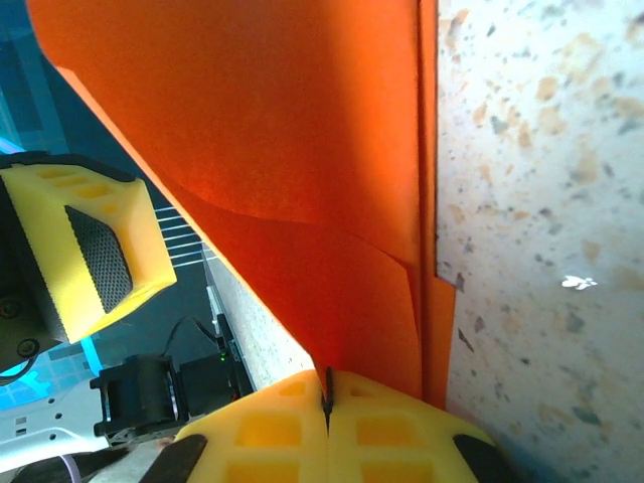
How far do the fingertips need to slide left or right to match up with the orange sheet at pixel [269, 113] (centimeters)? Looks like 1.1 centimeters left.
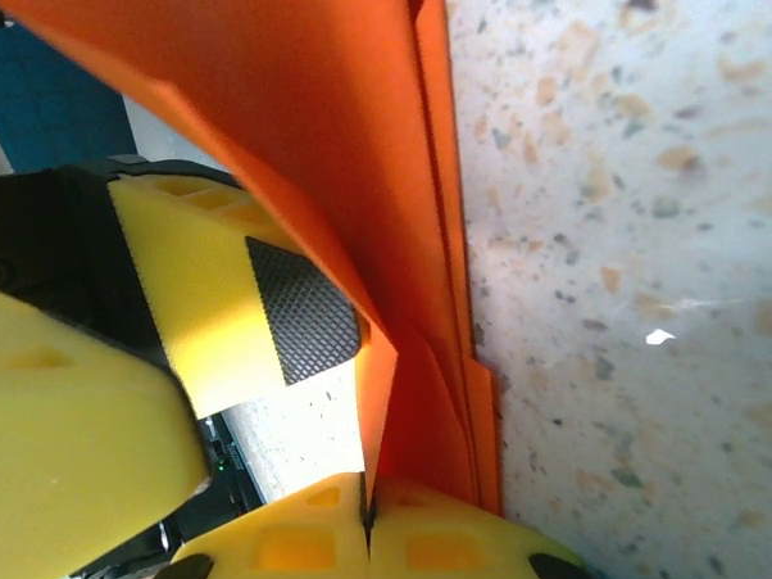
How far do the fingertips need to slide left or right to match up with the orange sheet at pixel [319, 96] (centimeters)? Looks like 0.7 centimeters left.
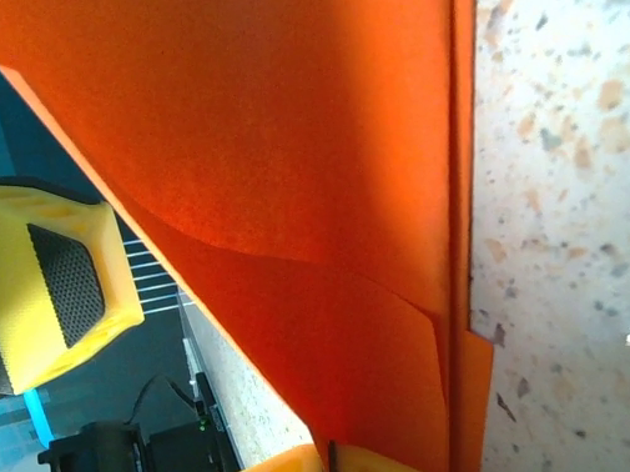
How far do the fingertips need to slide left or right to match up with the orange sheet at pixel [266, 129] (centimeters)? Looks like 1.0 centimeters left.
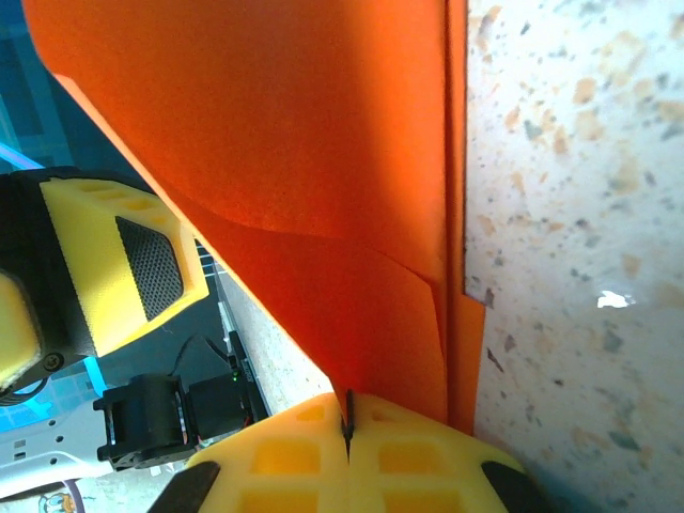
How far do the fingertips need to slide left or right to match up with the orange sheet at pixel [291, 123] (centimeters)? Looks like 1.0 centimeters left.
